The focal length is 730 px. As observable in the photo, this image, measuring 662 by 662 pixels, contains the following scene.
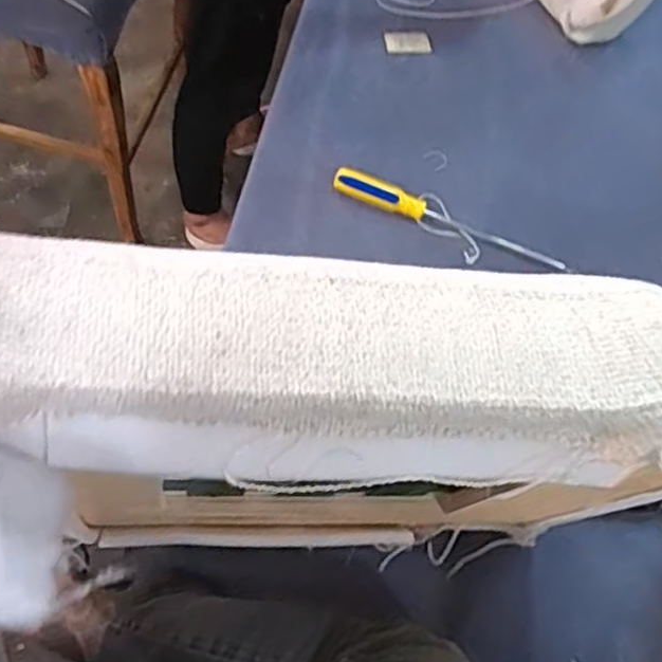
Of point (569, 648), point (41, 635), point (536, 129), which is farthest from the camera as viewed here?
point (536, 129)

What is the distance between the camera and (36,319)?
25.9 centimetres

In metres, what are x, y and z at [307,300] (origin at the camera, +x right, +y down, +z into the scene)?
(-0.012, -0.014, 0.296)

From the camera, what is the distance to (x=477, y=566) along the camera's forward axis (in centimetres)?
74.0

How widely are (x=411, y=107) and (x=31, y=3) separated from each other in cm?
60.3

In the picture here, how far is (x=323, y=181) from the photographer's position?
912 millimetres

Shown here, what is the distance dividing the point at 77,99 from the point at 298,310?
1.745 meters

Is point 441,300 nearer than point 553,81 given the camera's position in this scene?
Yes

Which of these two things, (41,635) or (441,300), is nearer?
(441,300)

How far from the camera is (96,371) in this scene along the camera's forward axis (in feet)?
0.854

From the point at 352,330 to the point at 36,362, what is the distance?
122 mm

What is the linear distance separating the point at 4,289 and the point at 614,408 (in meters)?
0.248

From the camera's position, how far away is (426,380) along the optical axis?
11.77 inches

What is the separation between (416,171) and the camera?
3.051 ft

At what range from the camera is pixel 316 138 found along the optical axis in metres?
0.904

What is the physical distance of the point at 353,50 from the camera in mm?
1010

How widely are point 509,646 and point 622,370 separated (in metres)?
0.479

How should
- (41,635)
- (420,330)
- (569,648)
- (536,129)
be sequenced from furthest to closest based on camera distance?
(536,129)
(569,648)
(41,635)
(420,330)

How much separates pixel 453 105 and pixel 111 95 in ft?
2.020

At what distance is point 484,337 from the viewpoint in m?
0.313

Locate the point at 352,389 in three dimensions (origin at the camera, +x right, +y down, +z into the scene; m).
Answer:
(0.006, 0.021, 0.288)

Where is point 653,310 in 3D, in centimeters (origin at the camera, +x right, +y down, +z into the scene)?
(13.8, -1.2, 34.4)

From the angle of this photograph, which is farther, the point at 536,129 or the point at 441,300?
the point at 536,129
